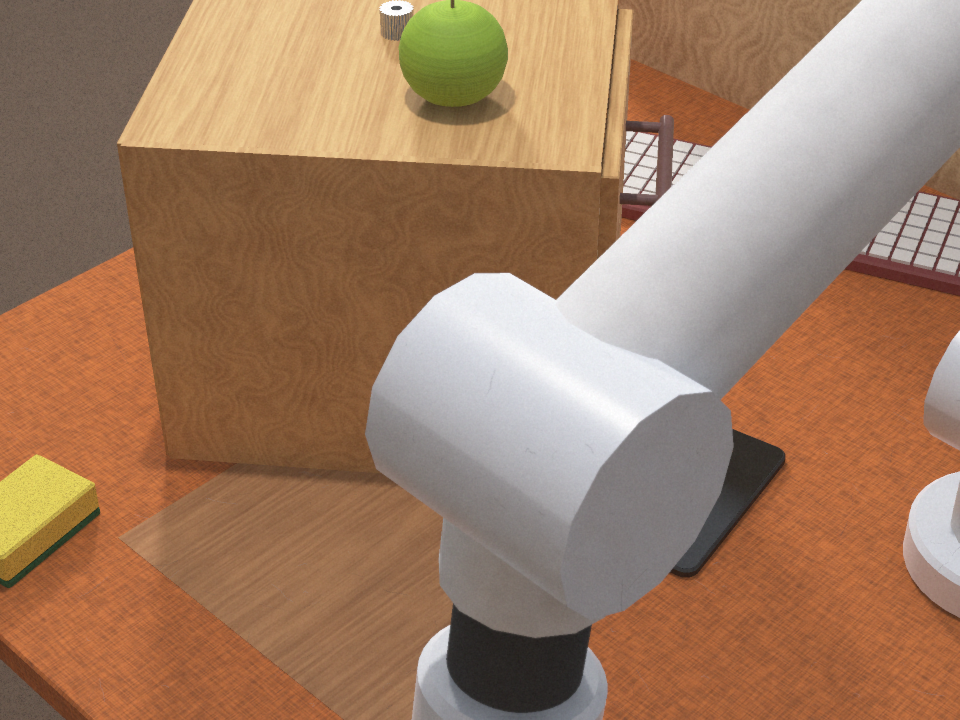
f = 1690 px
What distance is the gear at x=394, y=18 from the camera at?

119.7 cm from the camera.

Camera-to-spot at x=384, y=203 range?

The spot at x=384, y=203 sits about 110.0 cm away.

quick q: the sponge at x=40, y=514 under 200 cm from the cam?

yep

Estimate the distance from the camera to the spot at x=228, y=411.

122.7 cm or so.

I'd like to know the distance between the gear at x=394, y=18 and the sponge at x=40, y=514.

Best guess: 42.7 cm.

How far is it from the spot at x=324, y=406 over to the spot at x=384, y=203?

approx 18.4 cm

depth of the spot at x=5, y=556

114.2 cm.

